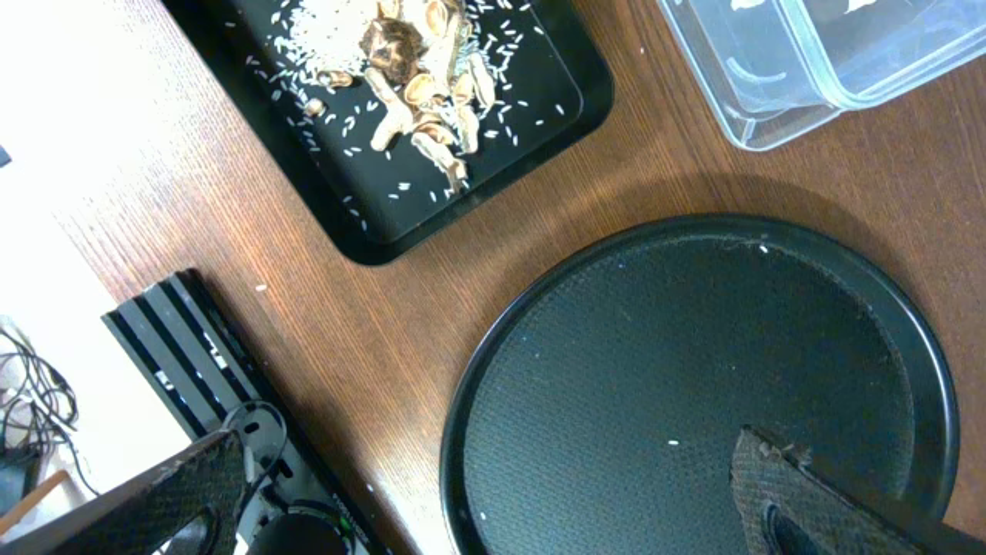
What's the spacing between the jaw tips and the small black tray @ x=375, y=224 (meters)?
0.259 meters
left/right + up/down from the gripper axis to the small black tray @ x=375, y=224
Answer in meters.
left by 0.079 meters and down by 0.042 meters
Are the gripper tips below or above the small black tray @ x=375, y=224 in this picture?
below
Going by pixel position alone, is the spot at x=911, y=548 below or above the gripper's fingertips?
below
